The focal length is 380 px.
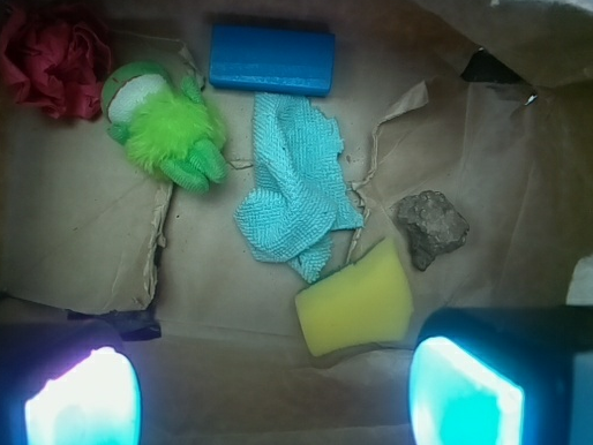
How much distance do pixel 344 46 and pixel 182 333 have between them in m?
0.18

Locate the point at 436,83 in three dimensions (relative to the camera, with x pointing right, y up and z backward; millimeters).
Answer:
(75, 74, -205)

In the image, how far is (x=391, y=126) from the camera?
20.5 cm

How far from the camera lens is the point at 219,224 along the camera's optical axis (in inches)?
7.98

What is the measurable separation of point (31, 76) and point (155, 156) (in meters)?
0.07

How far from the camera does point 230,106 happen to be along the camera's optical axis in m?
0.20

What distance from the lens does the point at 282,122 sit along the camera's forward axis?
0.625 feet

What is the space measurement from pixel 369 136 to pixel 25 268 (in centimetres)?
20.0

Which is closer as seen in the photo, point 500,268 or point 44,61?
point 44,61

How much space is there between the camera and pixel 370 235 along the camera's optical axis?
0.21m

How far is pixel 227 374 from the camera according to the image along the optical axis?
7.67 inches

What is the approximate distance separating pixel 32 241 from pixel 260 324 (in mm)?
132

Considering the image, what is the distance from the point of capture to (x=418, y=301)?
0.725ft

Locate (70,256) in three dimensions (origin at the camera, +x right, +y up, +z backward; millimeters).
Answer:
(-122, -19, -195)

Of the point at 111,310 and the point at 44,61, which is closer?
the point at 44,61

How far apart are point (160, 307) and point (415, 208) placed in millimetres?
149

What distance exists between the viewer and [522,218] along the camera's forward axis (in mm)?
211

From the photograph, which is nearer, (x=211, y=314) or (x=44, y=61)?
(x=44, y=61)

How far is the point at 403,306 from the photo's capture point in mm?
216

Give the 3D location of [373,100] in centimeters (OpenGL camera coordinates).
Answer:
(4.1, 6.4, -20.2)

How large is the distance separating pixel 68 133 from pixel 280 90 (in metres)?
0.12
